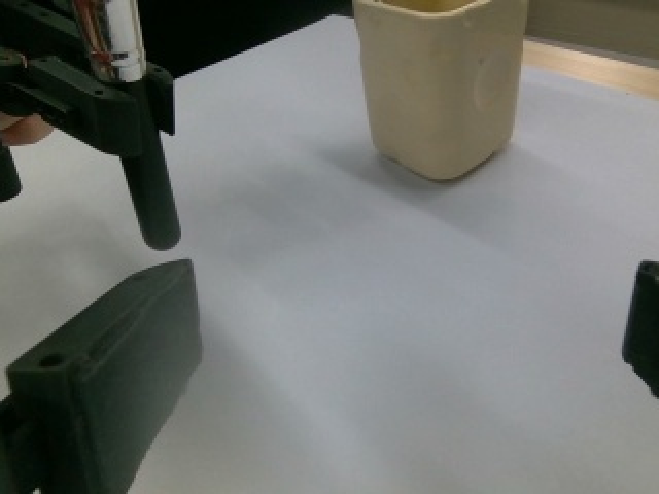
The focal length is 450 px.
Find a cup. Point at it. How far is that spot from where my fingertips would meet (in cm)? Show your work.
Where the fingertips would meet: pixel (405, 272), depth: about 11.2 cm
Cup: pixel (443, 83), depth: about 24.5 cm
Ahead = object depth - fingertip depth = 24.5 - 11.2 = 13.3 cm
Right of the fingertips: about 3.2 cm
Down from the fingertips: about -9.6 cm
Total distance = sqrt(ahead^2 + right^2 + down^2) = sqrt(13.3^2 + 3.2^2 + (-9.6)^2) = 16.7 cm
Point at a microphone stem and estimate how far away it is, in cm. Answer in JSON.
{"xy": [151, 194], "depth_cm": 17.9}
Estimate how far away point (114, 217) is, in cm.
31.8
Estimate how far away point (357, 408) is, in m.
0.194
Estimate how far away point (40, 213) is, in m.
0.334
